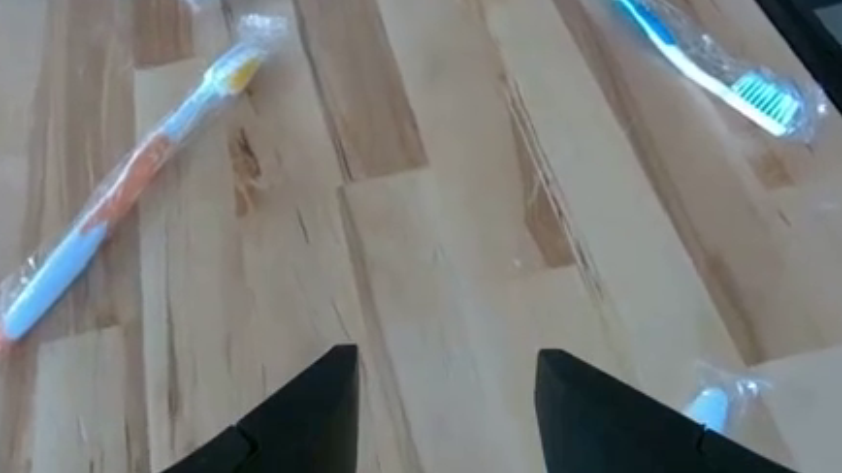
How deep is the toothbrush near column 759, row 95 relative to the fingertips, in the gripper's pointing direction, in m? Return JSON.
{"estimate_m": 0.180}
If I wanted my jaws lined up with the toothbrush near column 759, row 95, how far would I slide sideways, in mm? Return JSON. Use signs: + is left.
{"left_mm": -147}
